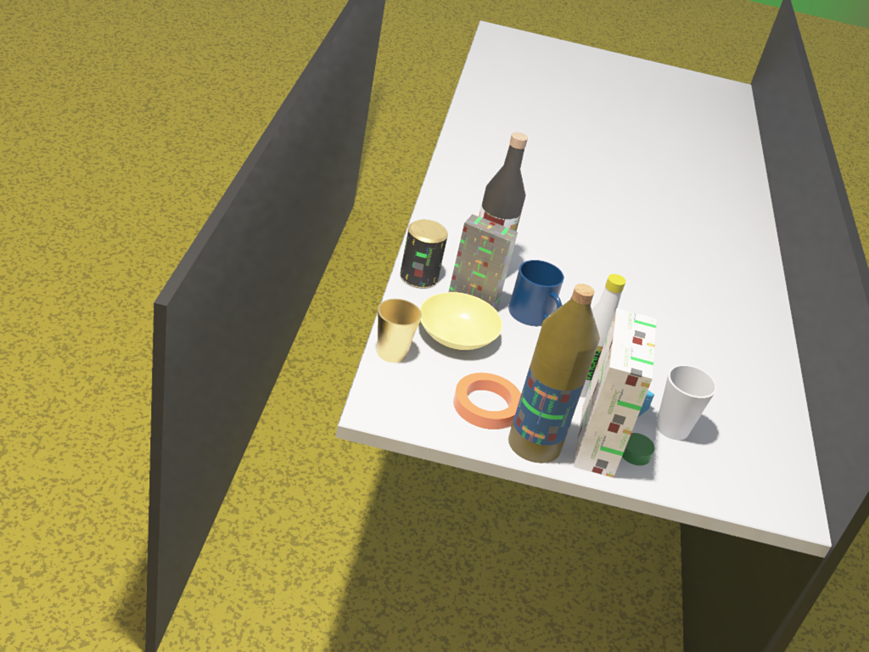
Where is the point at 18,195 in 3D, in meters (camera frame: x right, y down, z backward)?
(-1.248, -0.390, -3.266)

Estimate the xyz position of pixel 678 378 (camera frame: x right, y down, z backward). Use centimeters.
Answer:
(40.8, 8.7, -182.1)

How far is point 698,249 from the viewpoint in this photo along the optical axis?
2.33 meters

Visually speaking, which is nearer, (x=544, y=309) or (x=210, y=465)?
(x=544, y=309)

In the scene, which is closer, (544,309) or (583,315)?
(583,315)

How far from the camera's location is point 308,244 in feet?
9.21

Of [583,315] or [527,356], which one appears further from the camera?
[527,356]

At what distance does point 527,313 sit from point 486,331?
0.307 feet

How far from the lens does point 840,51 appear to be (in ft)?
18.05

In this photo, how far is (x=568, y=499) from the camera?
267.4 cm

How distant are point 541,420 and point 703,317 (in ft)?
1.98

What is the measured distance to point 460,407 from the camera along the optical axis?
176.8cm

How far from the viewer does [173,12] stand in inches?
175.90

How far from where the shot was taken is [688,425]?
1.80 meters

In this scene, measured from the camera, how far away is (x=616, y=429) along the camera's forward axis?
5.465 ft

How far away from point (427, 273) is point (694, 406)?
21.61 inches

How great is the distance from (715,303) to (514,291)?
1.476 ft
